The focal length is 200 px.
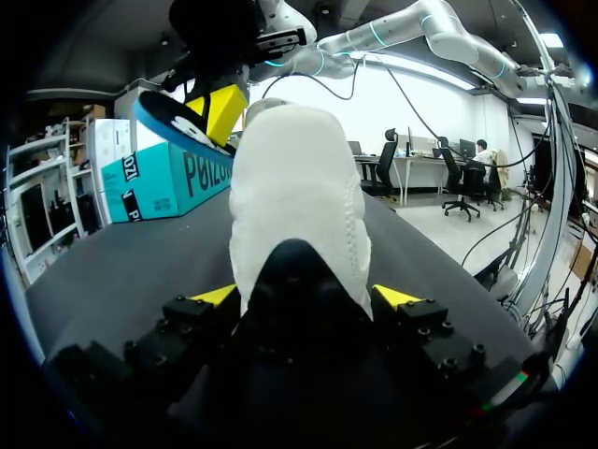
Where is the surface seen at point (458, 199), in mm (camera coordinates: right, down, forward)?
(2441, -323, 2383)

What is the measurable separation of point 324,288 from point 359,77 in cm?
354.2

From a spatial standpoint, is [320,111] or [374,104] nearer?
[320,111]

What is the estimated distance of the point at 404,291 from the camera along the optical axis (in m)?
0.133

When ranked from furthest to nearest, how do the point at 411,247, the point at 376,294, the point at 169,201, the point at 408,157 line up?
the point at 408,157 > the point at 169,201 > the point at 411,247 > the point at 376,294

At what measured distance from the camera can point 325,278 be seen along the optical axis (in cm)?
7.1

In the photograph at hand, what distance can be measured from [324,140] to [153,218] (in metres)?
0.447

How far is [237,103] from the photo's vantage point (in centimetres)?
11.0

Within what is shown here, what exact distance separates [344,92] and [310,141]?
11.027 feet

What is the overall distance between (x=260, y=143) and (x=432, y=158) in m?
3.469

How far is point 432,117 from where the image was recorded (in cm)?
268.1

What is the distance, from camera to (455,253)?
1.416m

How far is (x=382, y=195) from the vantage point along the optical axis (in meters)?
2.250

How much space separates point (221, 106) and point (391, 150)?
7.583ft

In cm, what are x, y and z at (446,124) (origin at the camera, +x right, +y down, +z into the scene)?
(274.7, -183.0, 270.9)

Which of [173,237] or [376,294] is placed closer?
[376,294]

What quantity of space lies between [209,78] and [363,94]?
3.384 m

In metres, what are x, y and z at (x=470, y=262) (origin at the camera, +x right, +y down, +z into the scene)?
(1.481, 0.373, 1.244)

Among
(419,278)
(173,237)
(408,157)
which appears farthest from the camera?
(408,157)

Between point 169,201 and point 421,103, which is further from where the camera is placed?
point 421,103

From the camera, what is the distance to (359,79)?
8.343ft

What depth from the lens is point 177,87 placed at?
0.139 meters

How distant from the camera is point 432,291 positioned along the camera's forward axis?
0.416 feet
